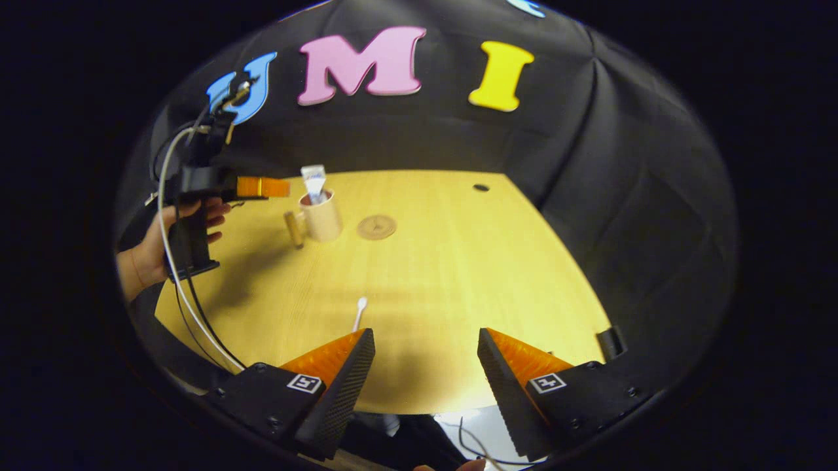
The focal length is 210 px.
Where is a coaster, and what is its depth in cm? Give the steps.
Position in the image: (376, 226)
Opposite edges: (357, 227), (397, 227)
Size in the image = 397 - 357 = 40 px
Real size ≈ 9.1 cm
Distance from the camera = focal length × real size / size in the image = 210 × 9.1 / 40 = 47.8 cm
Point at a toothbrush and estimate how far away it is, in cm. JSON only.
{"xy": [360, 309], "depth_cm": 30.6}
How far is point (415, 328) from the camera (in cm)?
28.8
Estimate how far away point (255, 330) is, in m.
0.244
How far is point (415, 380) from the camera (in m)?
0.226
